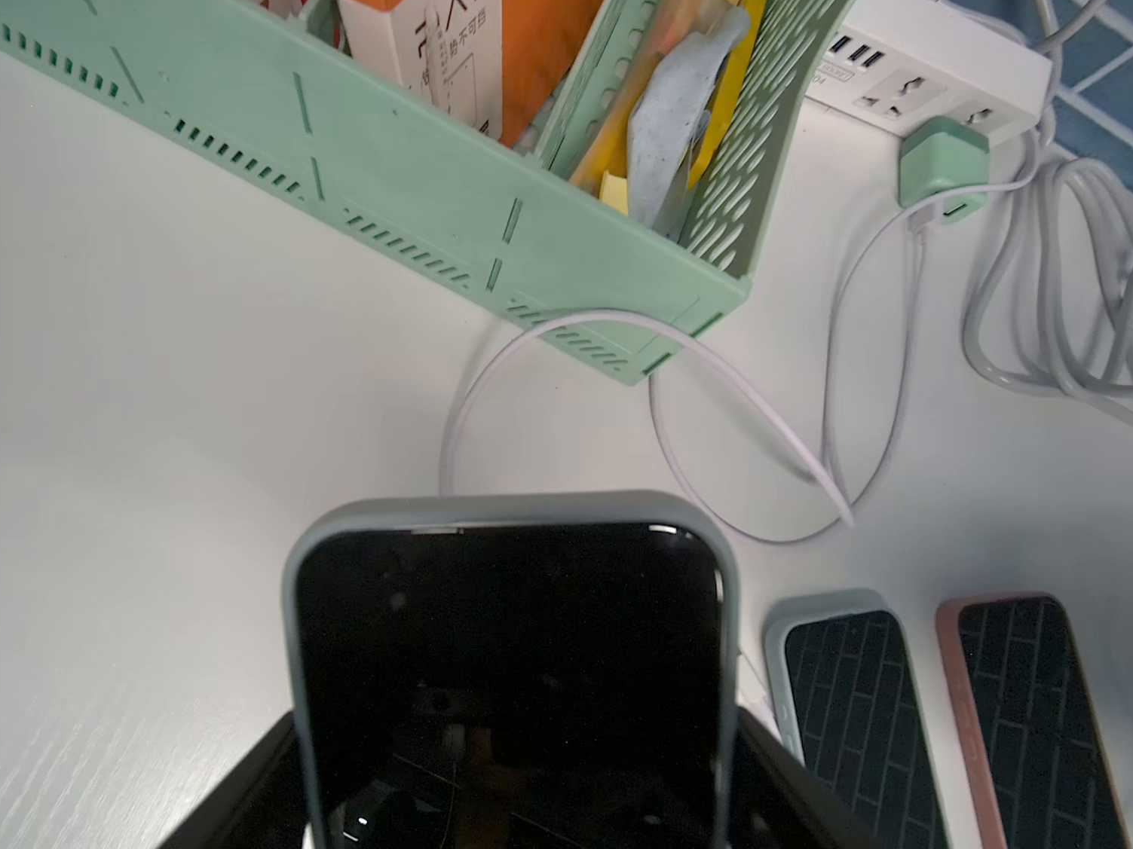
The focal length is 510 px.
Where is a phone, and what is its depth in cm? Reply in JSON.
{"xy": [513, 636], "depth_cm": 7.5}
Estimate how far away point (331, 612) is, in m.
0.075
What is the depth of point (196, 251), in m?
0.219
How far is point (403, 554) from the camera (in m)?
0.074
